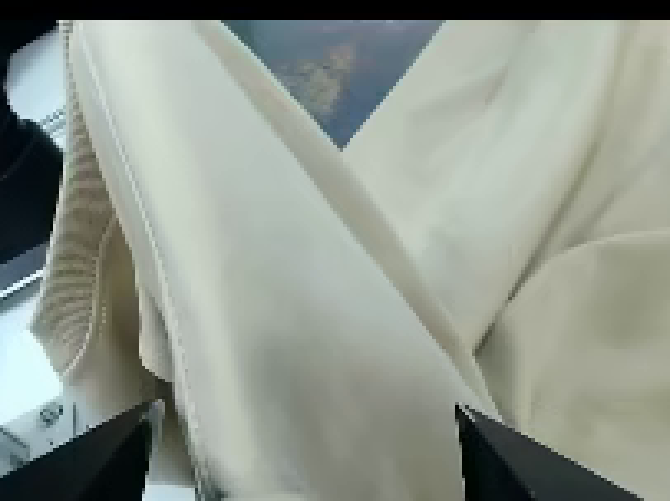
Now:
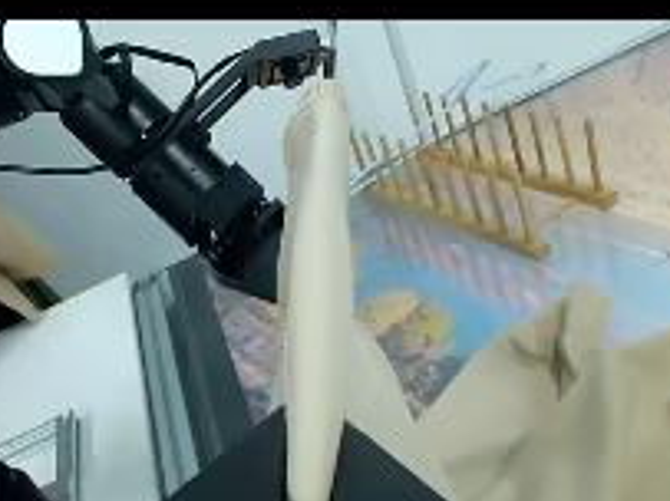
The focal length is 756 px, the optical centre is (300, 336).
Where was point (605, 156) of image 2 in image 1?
out of view
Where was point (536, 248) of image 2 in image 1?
out of view
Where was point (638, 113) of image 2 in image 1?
out of view
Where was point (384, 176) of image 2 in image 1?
out of view
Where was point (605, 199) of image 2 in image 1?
out of view
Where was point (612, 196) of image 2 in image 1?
out of view
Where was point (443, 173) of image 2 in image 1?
out of view
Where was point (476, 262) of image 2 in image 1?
out of view
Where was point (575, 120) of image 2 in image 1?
out of view
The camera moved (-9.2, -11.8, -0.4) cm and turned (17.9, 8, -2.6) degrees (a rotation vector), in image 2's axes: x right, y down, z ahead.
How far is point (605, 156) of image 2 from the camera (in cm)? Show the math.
Same point in image 1: out of view, so can't triangulate
Depth by eye ~ 95.1 cm
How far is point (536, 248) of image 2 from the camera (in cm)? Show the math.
Same point in image 1: out of view, so can't triangulate
Depth by eye ~ 84.0 cm
